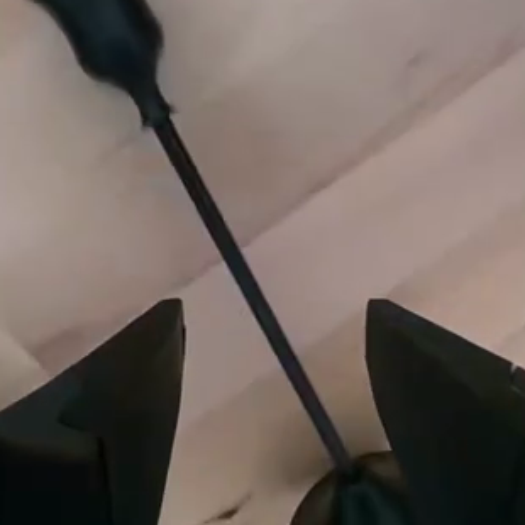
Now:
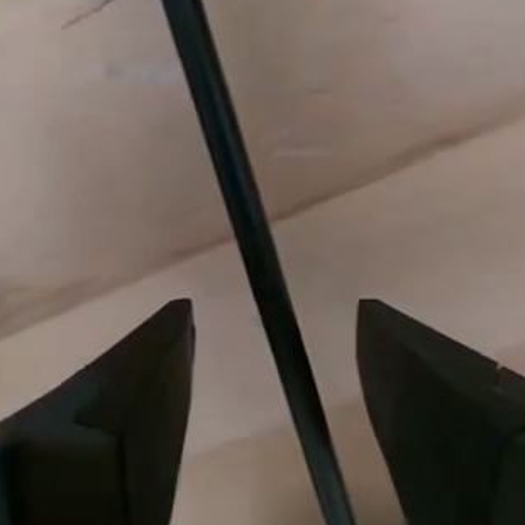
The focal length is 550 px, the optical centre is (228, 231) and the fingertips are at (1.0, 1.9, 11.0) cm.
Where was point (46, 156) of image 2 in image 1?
[100, 237]
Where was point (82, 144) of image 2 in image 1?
[121, 226]
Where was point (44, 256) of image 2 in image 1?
[104, 298]
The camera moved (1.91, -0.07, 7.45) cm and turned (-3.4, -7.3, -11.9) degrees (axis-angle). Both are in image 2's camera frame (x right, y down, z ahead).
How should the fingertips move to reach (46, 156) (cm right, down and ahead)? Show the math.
Match in image 1: (100, 237)
Lens distortion: small
Corrected for the turn = (100, 237) rotated by (3.4, 7.3, 11.9) degrees = (176, 186)
Parallax in x = 176 − 46 = 130 px
Pixels from centre = 176 − 228 = -52 px
Depth = (focal length × move right − pixels from centre × move ahead) / parallax = (550 × 1.91 − (-52) × 7.45) / 130 = (1050.5 − (-387.4)) / 130 = 1437.9 / 130 = 11.1 cm
Right of the camera = (x − centre x) × depth / focal length = (46 − 228) × 11.1 / 550 = -3.7 cm
Down from the camera = (y − centre y) × depth / focal length = (156 − 231) × 11.1 / 550 = -1.5 cm
Offset = (right, down, depth) − fingertips = (-3.7, -1.5, 11.1) − (1.0, 1.9, 11.0) = (-4.7, -3.4, 0.1) cm
Between the fingers? no
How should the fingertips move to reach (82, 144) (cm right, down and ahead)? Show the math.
Match in image 1: (121, 226)
Lens distortion: small
Corrected for the turn = (121, 226) rotated by (3.4, 7.3, 11.9) degrees = (198, 179)
Parallax in x = 198 − 82 = 116 px
Pixels from centre = 198 − 228 = -30 px
Depth = (focal length × move right − pixels from centre × move ahead) / parallax = (550 × 1.91 − (-30) × 7.45) / 116 = (1050.5 − (-223.5)) / 116 = 1274 / 116 = 11.0 cm
Right of the camera = (x − centre x) × depth / focal length = (82 − 228) × 11.0 / 550 = -2.9 cm
Down from the camera = (y − centre y) × depth / focal length = (144 − 231) × 11.0 / 550 = -1.7 cm
Offset = (right, down, depth) − fingertips = (-2.9, -1.7, 11.0) − (1.0, 1.9, 11.0) = (-3.9, -3.6, 0.0) cm
Between the fingers? no
